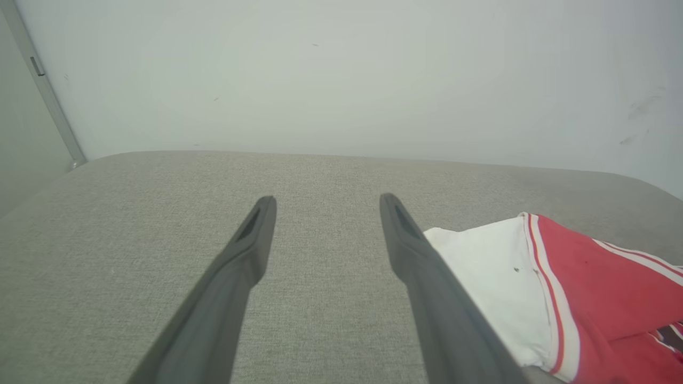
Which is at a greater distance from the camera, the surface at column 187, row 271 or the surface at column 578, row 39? the surface at column 578, row 39
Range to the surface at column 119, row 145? ~0.598 m
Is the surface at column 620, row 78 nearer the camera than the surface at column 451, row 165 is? no
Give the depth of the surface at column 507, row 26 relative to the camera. ~0.510 m
